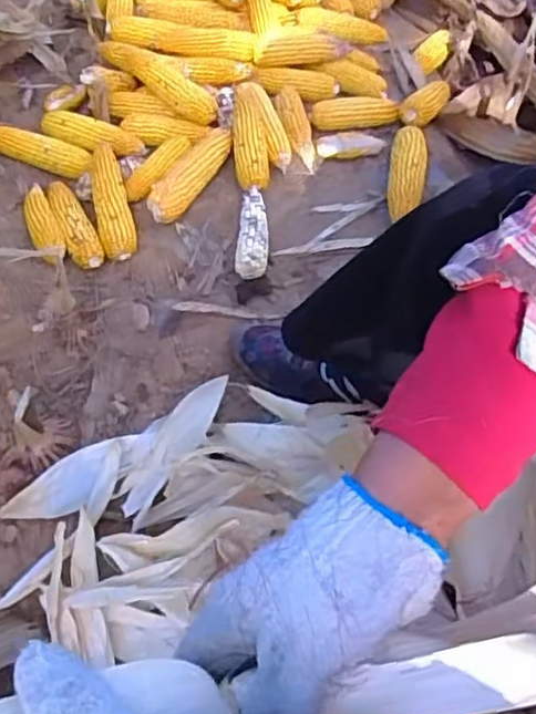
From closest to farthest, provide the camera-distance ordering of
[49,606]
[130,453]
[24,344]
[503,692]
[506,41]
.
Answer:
[503,692]
[49,606]
[130,453]
[24,344]
[506,41]

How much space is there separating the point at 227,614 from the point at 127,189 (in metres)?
0.816

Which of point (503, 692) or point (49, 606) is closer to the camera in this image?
point (503, 692)

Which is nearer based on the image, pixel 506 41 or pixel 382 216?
pixel 382 216

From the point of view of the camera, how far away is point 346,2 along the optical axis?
1.315m

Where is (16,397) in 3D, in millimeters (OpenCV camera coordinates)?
(-277, 43, 751)

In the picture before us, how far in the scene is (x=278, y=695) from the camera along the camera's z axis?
0.306m

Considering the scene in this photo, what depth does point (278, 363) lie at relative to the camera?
2.816ft

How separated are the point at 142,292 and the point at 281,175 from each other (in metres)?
0.307

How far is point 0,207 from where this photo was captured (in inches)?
38.75

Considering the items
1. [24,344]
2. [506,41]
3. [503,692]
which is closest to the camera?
[503,692]

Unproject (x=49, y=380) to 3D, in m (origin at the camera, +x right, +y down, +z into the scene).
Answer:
(-0.279, 0.028, 0.872)

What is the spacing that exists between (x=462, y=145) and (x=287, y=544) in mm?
950

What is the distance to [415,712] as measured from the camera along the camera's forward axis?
323 millimetres

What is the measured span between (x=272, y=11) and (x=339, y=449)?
3.116ft

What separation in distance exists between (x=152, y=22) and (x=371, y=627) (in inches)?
44.75

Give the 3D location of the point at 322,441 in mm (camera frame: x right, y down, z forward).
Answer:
(54, 83, 754)

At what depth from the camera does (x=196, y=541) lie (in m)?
0.698

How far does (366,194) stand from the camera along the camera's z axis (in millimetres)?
1072

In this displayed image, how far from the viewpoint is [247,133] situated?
106.0 cm

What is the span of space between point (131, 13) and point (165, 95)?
226 mm

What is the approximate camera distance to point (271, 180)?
1070 millimetres
